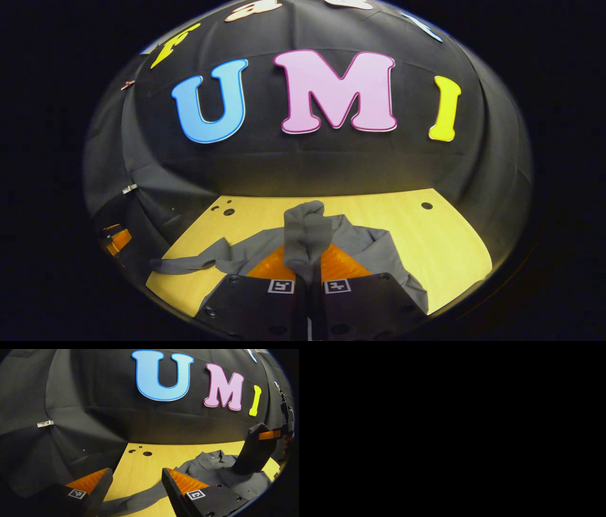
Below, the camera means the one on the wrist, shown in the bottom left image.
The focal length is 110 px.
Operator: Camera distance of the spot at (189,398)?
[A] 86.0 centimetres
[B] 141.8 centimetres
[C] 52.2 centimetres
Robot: C
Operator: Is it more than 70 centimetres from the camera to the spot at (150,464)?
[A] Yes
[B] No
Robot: B
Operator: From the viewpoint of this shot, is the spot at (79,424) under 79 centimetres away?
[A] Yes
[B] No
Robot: A
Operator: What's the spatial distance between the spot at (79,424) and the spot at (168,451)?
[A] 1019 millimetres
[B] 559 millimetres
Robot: B
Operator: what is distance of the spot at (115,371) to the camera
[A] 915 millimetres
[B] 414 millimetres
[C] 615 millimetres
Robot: B
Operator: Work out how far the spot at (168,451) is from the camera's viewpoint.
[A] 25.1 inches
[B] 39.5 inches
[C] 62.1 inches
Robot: A
